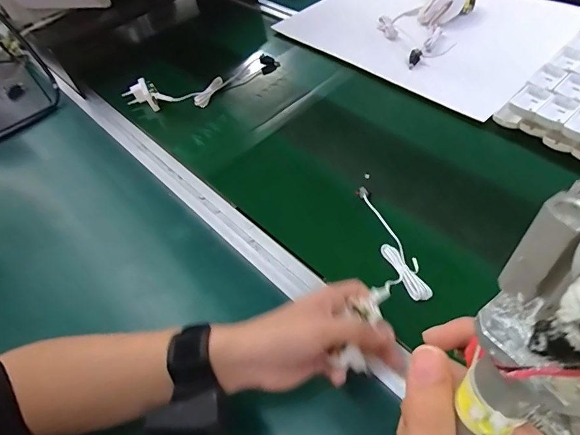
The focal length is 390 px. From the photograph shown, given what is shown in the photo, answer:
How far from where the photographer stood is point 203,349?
12.96 inches

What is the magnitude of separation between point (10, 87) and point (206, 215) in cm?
57.0

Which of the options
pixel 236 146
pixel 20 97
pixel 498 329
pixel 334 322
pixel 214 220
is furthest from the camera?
pixel 20 97

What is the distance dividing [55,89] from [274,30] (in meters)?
0.464

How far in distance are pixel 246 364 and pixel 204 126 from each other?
46.8cm

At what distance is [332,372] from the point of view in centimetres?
32.3

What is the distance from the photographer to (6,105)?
85.0 centimetres

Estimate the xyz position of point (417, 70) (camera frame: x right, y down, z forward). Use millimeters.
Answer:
(228, -262, 681)

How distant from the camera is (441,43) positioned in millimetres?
702

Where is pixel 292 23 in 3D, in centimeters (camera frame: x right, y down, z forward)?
(0.8, -44.4, 89.7)

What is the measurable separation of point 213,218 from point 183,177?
9.6 cm

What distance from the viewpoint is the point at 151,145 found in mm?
688

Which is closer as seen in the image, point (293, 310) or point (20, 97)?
point (293, 310)

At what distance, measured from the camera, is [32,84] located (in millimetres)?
849

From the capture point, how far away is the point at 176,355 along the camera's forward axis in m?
0.328

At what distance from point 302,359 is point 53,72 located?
2.697 ft

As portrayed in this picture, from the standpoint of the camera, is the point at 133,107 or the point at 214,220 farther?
the point at 133,107

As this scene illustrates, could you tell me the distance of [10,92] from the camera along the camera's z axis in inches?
33.08

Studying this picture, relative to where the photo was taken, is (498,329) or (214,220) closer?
(498,329)

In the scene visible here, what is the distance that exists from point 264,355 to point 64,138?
2.084 ft

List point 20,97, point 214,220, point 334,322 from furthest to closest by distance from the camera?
point 20,97
point 214,220
point 334,322

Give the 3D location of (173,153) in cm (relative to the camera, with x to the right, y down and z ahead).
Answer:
(-19.1, -10.6, 66.9)

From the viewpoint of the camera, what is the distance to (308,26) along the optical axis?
956 millimetres
